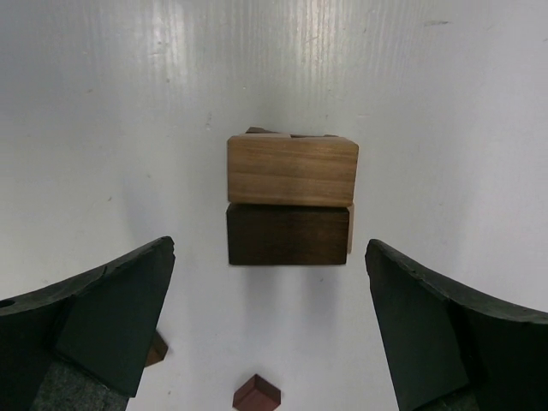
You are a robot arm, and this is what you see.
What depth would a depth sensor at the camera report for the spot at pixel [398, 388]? Estimated at 4.3 inches.
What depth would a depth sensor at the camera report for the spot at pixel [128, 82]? Estimated at 8.3 inches.
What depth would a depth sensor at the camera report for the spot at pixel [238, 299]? Estimated at 10.3 inches.
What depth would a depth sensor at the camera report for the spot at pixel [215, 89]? Estimated at 8.4 inches.
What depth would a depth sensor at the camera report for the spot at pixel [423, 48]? Estimated at 8.1 inches.
